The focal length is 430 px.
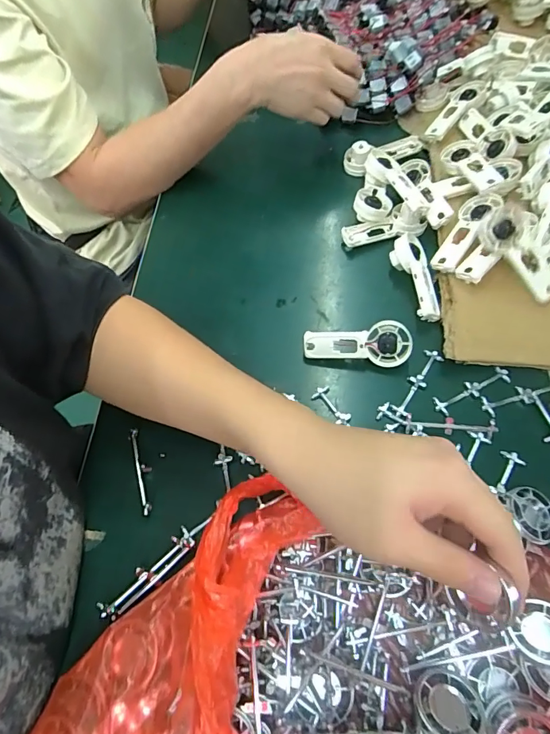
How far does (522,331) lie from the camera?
379 millimetres

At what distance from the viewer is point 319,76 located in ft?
1.495

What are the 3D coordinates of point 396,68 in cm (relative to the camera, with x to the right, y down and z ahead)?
(15.0, -37.0, 53.5)

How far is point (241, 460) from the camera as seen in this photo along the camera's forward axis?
0.357 meters

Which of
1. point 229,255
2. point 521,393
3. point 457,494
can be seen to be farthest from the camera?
point 229,255

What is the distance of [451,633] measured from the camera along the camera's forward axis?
28.5 cm

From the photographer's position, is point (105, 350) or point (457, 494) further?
point (105, 350)

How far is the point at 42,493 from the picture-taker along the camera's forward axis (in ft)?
0.942

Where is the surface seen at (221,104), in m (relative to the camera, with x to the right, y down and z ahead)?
(-0.056, -0.276, 0.455)

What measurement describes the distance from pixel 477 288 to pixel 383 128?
0.913ft

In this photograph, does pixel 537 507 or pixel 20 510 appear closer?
pixel 20 510

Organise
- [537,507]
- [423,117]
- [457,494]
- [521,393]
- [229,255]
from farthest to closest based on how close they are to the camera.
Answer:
[423,117]
[229,255]
[521,393]
[537,507]
[457,494]

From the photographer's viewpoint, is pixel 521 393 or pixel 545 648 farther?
pixel 521 393

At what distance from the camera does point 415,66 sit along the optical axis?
1.724ft

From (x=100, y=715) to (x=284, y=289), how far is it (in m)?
0.362

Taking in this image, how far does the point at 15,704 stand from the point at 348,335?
13.48 inches

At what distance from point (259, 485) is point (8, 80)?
0.467 m

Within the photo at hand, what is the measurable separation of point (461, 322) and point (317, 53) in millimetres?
313

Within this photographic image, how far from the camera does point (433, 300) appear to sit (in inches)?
15.78

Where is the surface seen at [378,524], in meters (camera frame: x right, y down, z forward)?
(0.053, 0.081, 0.223)

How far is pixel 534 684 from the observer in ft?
0.873

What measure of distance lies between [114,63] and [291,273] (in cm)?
38.2

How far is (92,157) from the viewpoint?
49.6 cm
